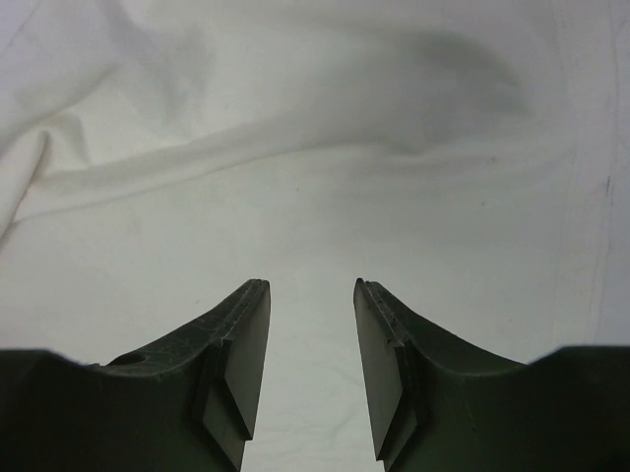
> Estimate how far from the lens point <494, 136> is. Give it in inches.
approximately 7.6 inches
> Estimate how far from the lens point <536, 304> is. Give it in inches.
approximately 9.6 inches
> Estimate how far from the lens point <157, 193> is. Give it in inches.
approximately 8.6 inches
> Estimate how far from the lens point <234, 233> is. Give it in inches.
approximately 9.0 inches
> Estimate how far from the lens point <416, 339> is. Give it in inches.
approximately 3.3 inches
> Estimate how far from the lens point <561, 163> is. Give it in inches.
approximately 7.8 inches
